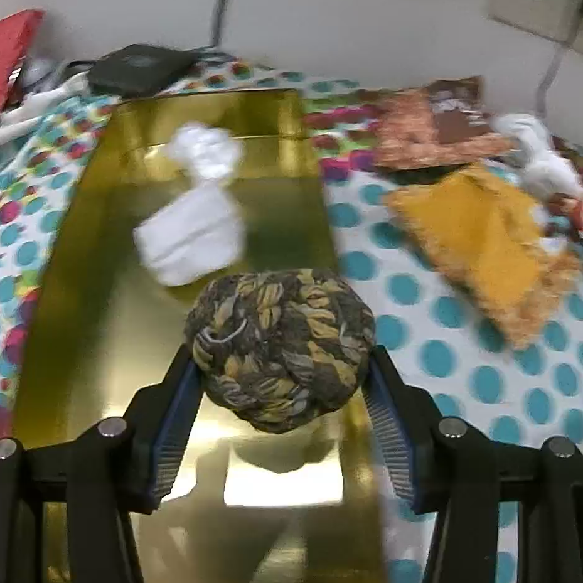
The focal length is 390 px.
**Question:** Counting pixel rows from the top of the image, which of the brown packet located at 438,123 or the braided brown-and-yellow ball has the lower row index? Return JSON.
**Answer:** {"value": "the brown packet"}

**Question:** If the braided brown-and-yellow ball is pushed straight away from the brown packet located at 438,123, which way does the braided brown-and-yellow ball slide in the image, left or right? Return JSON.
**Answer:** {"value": "left"}

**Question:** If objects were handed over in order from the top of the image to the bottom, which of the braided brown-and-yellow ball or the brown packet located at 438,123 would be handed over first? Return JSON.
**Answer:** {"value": "the brown packet"}

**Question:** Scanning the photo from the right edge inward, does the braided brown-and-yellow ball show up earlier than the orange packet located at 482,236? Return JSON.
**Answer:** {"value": "no"}

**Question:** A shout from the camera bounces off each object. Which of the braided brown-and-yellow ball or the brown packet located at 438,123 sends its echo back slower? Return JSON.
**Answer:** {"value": "the brown packet"}

